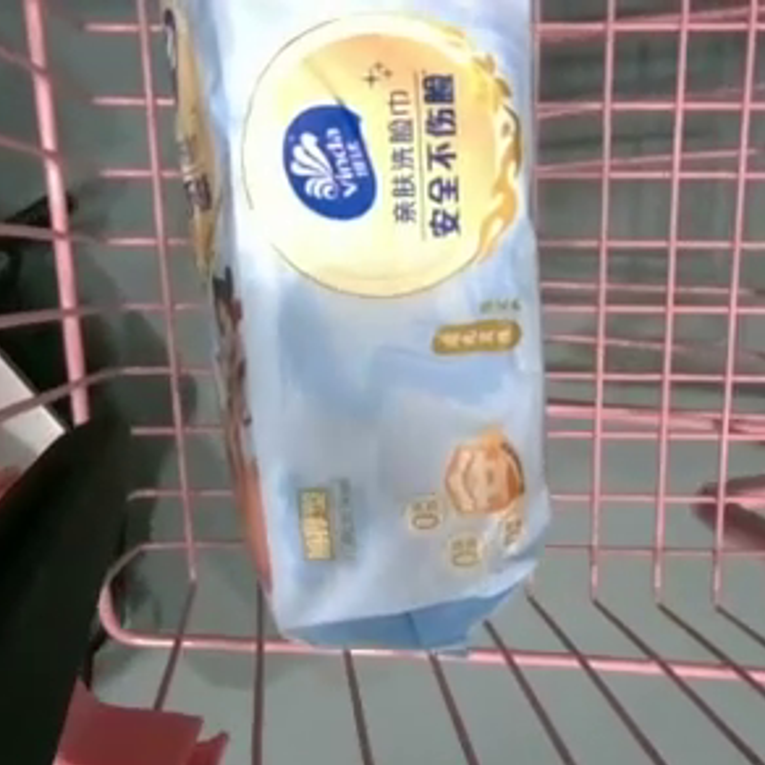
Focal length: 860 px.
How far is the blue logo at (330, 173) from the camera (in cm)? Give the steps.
Actual size ≈ 2.4 cm
Edge pixels: (313, 109), (342, 218)
Apparent size = √((342 − 313)² + (218 − 109)²) = 113 px
Distance from the camera = focal length × actual size / apparent size = 860 × 2.4 / 113 = 18.3 cm
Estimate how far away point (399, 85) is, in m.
0.187
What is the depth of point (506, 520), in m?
0.215
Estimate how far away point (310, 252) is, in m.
0.195
